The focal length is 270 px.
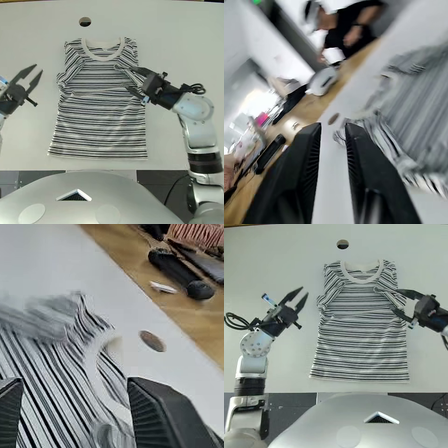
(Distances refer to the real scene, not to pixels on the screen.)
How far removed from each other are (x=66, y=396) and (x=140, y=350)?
0.172m

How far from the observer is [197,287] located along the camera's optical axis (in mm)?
753

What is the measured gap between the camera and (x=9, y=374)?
0.770ft

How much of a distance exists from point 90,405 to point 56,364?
5.7 centimetres

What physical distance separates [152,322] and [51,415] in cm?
31.6

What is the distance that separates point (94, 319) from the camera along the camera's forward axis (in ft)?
1.295

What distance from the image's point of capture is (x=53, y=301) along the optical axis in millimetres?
339

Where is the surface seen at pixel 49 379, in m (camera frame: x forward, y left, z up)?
(0.257, 0.061, -0.042)

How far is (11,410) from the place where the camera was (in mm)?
82

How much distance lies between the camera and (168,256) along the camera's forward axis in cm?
83.1

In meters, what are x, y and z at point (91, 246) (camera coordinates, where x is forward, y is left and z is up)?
(0.646, 0.050, 0.201)

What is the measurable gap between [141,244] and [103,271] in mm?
394

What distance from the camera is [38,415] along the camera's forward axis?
0.218 metres

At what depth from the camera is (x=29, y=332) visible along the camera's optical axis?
29.1 centimetres

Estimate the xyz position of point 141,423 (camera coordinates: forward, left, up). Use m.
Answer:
(0.083, -0.009, -0.027)

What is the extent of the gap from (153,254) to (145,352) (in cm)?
48.2

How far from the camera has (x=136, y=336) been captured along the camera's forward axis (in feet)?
1.405

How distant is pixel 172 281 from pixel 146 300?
0.761 ft
